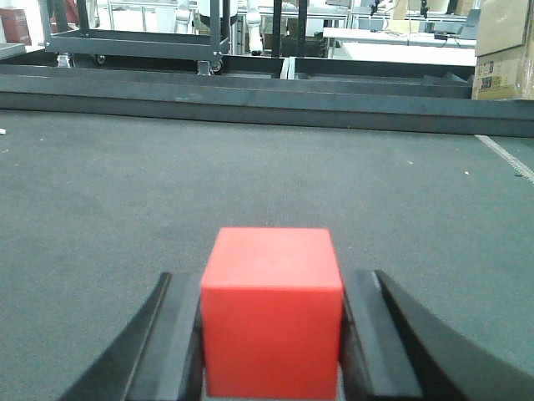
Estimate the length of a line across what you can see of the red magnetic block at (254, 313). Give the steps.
Real size ≈ 3.2 cm
Endpoints: (202, 313), (340, 313)
Size in the image = 340 - 202 = 138 px
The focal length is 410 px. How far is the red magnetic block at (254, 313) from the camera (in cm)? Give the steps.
Distance = focal length × real size / size in the image = 410 × 3.2 / 138 = 9.5 cm
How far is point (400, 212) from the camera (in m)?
0.610
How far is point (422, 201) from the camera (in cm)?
64.4
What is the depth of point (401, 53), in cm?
226.3
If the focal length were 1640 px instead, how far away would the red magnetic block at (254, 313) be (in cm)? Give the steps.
Distance = focal length × real size / size in the image = 1640 × 3.2 / 138 = 38.0 cm
